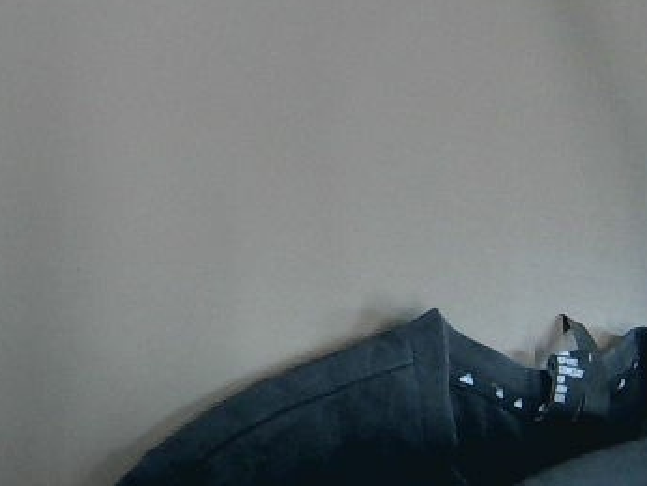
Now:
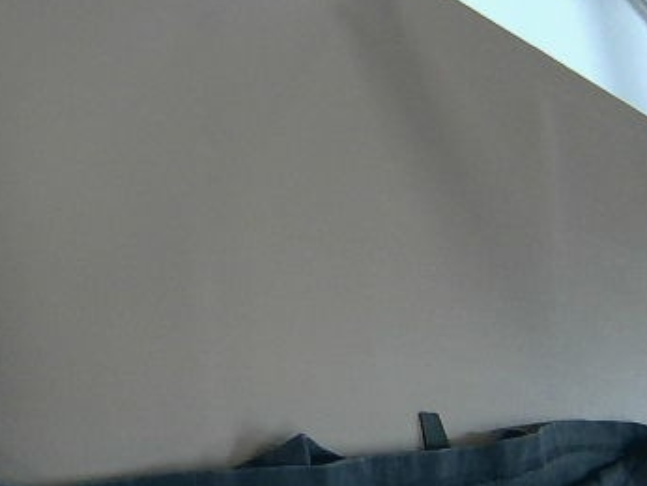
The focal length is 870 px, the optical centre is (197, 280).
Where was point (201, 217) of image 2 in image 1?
[335, 65]
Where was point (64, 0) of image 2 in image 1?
out of view
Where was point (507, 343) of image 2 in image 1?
[642, 236]
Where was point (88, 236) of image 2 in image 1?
[217, 73]
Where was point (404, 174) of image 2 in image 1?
[545, 41]
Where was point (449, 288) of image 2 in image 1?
[587, 171]
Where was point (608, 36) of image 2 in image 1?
out of view
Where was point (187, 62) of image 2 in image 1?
out of view
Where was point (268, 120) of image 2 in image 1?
out of view
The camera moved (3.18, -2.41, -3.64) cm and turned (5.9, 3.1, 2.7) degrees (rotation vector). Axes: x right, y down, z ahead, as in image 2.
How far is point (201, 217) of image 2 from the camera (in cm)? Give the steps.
Match in image 1: (335, 65)
Lens distortion: small
Without the rotation = (335, 65) rotated by (-5.9, -3.1, -2.7) degrees = (277, 154)
Shift in x = 277 - 201 = 76 px
Pixels from centre = 277 - 197 = 80 px
Depth = (focal length * move right - pixels from centre * move ahead) / shift = (870 * 3.18 - 80 * (-3.64)) / 76 = (2766.6 - (-291.2)) / 76 = 3057.8 / 76 = 40.2 cm
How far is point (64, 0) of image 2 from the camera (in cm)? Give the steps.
Match in image 1: out of view, so can't triangulate
Depth by eye: about 39.0 cm
